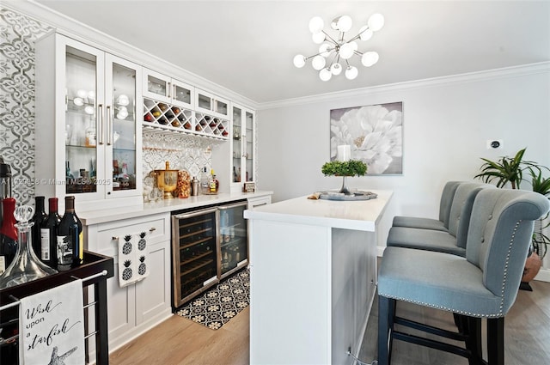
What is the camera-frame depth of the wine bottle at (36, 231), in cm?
105.4
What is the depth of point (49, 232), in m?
1.026
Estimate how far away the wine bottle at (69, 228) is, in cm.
104.3
